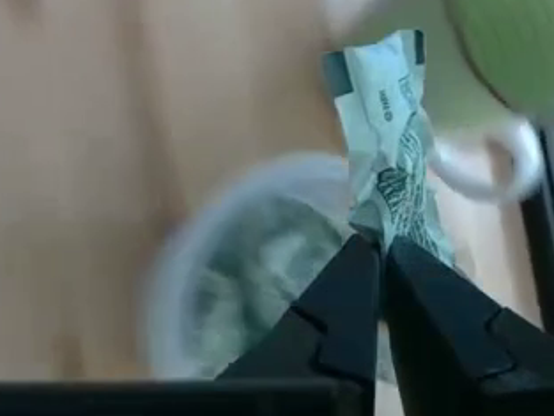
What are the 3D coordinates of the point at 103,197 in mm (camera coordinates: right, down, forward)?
(-69, -5, 240)

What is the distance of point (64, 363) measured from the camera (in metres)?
0.23

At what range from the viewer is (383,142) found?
104 mm

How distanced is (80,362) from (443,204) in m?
0.21

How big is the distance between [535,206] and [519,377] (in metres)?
0.33

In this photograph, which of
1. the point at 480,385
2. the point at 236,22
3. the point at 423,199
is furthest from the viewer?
the point at 236,22

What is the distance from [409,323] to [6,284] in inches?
6.99

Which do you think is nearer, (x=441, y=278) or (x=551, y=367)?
(x=551, y=367)

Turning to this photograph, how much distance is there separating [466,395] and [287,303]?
123 millimetres

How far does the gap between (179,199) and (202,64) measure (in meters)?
0.06

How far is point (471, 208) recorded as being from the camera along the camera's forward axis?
13.44 inches

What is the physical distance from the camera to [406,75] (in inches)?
4.23

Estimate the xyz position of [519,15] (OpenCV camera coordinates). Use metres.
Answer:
(0.114, -0.090, 0.254)

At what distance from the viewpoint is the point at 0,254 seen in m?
0.22

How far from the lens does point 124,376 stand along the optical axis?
238mm

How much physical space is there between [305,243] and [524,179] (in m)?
0.12

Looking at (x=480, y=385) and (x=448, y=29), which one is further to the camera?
(x=448, y=29)

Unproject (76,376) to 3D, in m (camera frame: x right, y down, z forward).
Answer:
(-0.074, 0.063, 0.230)

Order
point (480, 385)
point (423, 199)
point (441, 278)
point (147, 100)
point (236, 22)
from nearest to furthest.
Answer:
point (480, 385) < point (441, 278) < point (423, 199) < point (147, 100) < point (236, 22)

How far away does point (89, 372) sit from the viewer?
0.760 ft

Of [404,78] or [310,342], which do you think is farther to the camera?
[404,78]

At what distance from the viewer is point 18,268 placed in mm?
223

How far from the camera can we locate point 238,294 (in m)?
0.18
